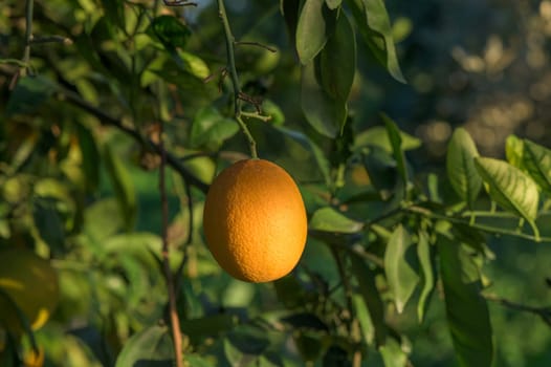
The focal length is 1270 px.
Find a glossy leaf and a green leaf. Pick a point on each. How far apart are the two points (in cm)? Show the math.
Glossy leaf: at (370, 297), depth ≈ 99.9 cm
Green leaf: at (424, 274), depth ≈ 96.0 cm
Gap in the image plane ≈ 4.4 cm
Depth gap = 99.9 - 96.0 = 3.9 cm
Straight-line distance = √(gap in the image plane² + depth gap²) = √(4.4² + 3.9²) = 5.9 cm
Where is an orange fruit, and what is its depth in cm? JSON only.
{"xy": [255, 221], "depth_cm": 83.7}
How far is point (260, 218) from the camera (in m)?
0.838
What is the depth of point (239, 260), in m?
0.835
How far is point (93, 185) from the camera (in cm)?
136.9
